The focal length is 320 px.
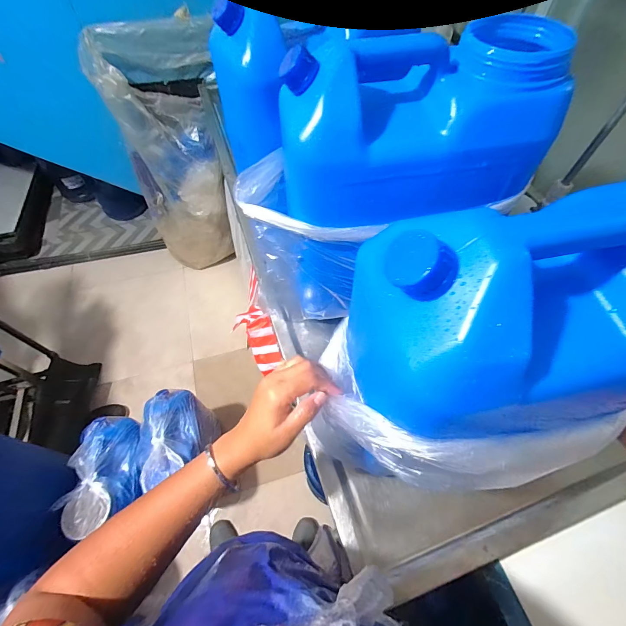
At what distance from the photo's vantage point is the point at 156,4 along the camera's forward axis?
113.4 centimetres

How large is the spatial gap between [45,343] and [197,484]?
5.369 ft

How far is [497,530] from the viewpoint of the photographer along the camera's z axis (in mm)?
455

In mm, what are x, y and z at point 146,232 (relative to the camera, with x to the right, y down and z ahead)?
(-1045, -508, 2032)

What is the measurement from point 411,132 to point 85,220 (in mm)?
2370

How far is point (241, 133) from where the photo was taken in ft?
1.824

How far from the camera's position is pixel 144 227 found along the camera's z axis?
2006 mm

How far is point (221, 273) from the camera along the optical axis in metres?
1.699

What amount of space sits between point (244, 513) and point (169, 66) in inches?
68.54

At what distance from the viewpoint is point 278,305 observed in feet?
2.081

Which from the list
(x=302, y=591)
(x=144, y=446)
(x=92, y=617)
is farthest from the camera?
(x=144, y=446)

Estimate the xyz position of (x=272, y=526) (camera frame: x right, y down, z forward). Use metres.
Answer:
(-0.151, 0.795, 1.204)

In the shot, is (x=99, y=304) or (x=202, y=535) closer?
(x=202, y=535)

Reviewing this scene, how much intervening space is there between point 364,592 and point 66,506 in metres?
0.959

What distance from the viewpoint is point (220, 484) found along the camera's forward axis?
33.0 centimetres

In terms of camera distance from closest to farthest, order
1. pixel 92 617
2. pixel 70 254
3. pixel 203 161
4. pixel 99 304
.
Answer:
pixel 92 617
pixel 203 161
pixel 99 304
pixel 70 254

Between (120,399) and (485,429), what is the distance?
61.49 inches

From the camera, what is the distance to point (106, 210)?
213.1 cm

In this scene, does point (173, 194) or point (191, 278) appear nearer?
point (173, 194)

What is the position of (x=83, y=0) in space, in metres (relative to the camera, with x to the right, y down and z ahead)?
(-0.757, -1.032, 1.068)

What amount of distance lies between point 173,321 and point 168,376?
0.293 m

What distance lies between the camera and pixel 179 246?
1623mm

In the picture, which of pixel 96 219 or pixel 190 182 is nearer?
pixel 190 182
